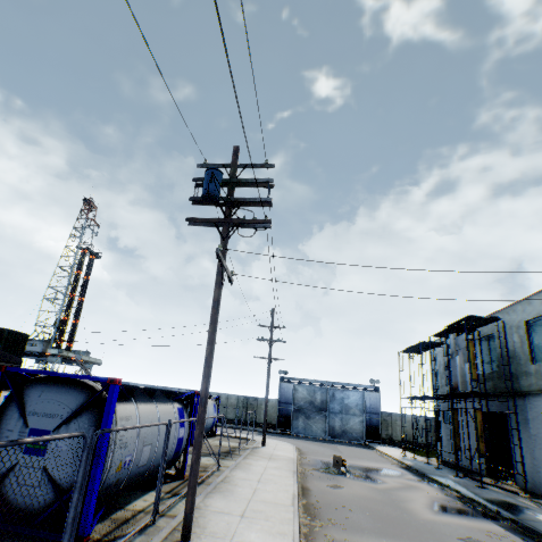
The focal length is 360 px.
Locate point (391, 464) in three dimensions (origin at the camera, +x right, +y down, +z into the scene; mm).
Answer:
(8219, 13584, 26511)

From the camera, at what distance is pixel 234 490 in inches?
480

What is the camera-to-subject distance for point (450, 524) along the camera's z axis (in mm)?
12623

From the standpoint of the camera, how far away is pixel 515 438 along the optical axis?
73.9 feet

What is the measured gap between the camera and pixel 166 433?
861 centimetres

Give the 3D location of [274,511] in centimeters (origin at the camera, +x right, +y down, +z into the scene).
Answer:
(2, 686, 1039)

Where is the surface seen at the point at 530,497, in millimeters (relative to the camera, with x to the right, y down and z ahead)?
(12352, 10976, 19013)

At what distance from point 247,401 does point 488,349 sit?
27198 millimetres

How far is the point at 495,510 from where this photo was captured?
14970 millimetres

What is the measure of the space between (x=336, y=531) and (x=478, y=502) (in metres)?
9.52

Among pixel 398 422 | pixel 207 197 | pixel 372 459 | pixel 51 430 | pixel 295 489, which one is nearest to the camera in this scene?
pixel 51 430

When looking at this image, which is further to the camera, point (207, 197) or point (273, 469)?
point (273, 469)

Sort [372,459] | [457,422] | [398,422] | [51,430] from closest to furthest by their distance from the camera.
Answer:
1. [51,430]
2. [457,422]
3. [372,459]
4. [398,422]

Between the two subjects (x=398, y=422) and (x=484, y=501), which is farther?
(x=398, y=422)

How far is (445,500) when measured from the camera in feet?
54.0

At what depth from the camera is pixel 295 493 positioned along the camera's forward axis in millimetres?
12944

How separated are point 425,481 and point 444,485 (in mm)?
1340

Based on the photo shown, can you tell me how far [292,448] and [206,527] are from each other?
784 inches

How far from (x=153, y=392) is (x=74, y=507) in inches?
222

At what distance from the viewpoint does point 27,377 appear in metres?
8.32

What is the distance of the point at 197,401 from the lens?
21.9 m

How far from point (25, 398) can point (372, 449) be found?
116 ft
